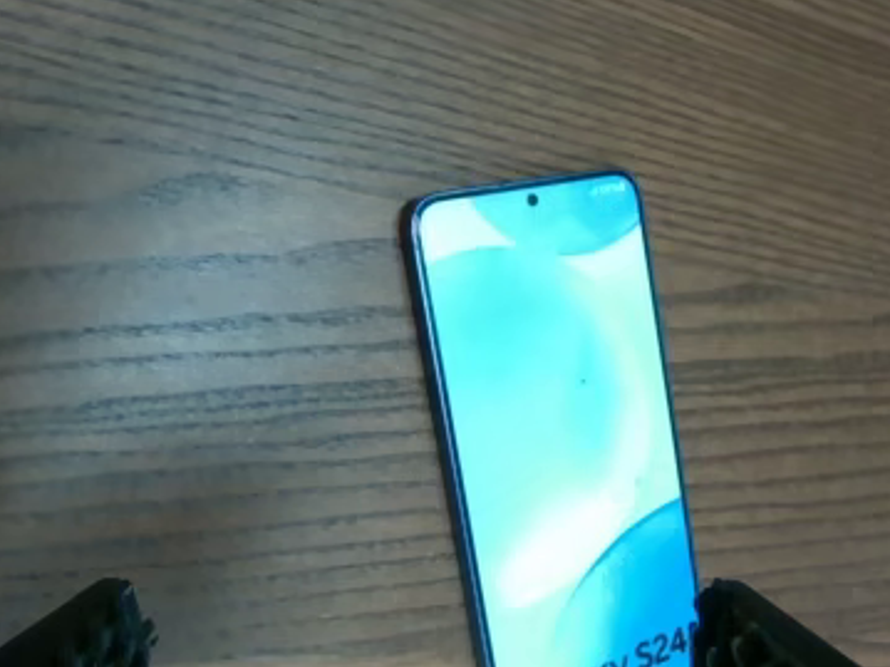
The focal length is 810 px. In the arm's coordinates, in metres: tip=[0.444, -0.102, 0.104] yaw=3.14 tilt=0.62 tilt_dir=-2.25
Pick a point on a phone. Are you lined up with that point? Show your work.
Phone: pixel (536, 311)
Spot straight below the gripper: (204, 483)
Gap right in the image ~ 0.090 m
Gap up in the image ~ 0.045 m
Image right, in the arm's axes = (cos(yaw), sin(yaw)) = (cos(3.14), sin(3.14)) = (-1.000, 0.002)
Image up, in the arm's axes = (-sin(yaw), cos(yaw)) = (-0.002, -1.000)
Move = gap right * image right + gap up * image up = 0.090 * (-1.000, 0.002) + 0.045 * (-0.002, -1.000) = (-0.090, -0.045) m
Target = tip + move = (0.444, -0.102) + (-0.090, -0.045) = (0.354, -0.147) m
Distance to move = sqrt((-0.090)**2 + (-0.045)**2) = 0.101 m
Lined up (within 0.02 m)? 0.101 >= 0.02, so no
